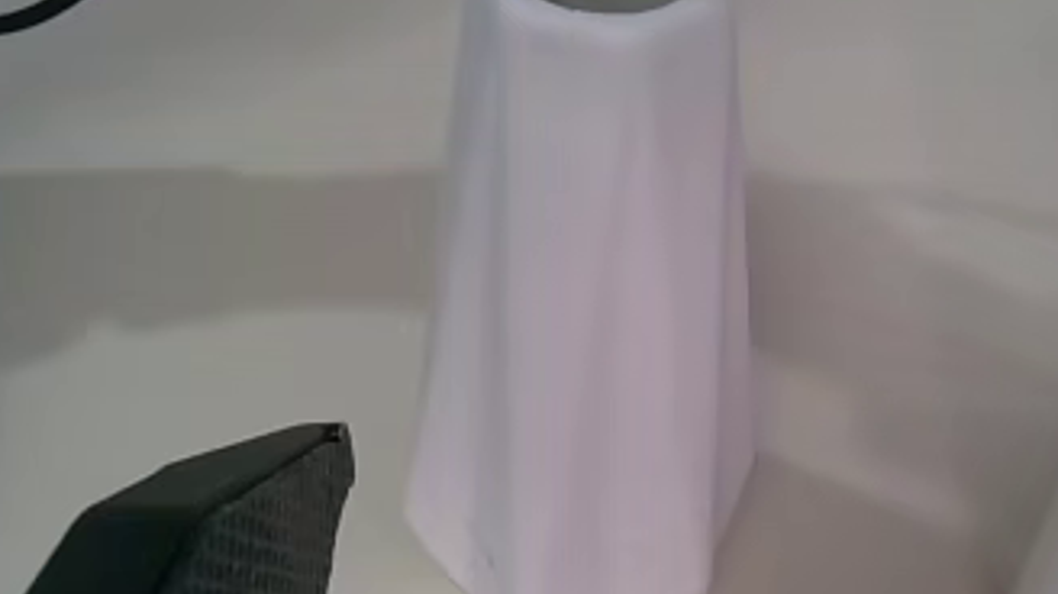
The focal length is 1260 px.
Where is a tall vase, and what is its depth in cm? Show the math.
Position in the image: (588, 440)
Endpoints: (438, 265), (746, 302)
Apparent size = sqrt((746 - 438)^2 + (302 - 265)^2) = 310 px
Physical size ≈ 6.1 cm
Distance = focal length * physical size / apparent size = 1260 * 6.1 / 310 = 24.8 cm
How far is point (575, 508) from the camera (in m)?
0.269
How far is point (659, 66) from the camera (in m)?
0.213
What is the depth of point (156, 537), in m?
0.073
